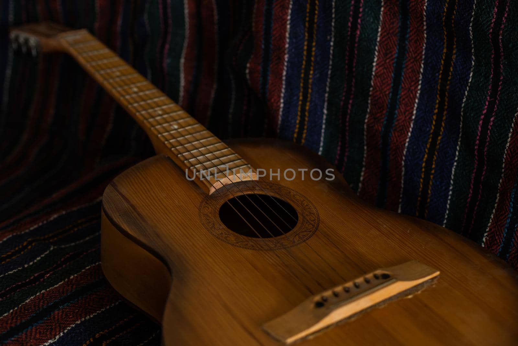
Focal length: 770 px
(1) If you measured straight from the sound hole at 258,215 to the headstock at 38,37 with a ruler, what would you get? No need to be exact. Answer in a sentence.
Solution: Measured point to point, the sound hole at 258,215 and the headstock at 38,37 are 0.49 meters apart.
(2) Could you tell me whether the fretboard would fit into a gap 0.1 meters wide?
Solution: yes
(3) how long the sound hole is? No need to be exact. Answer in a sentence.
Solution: Based on the photo, the length of the sound hole is estimated at 0.10 meters.
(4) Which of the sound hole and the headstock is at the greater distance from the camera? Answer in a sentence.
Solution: Of the sound hole and the headstock, the one with the larger depth is the headstock.
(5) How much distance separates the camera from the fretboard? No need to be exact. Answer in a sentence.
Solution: Along the camera's viewing axis, the fretboard is 1.06 meters out.
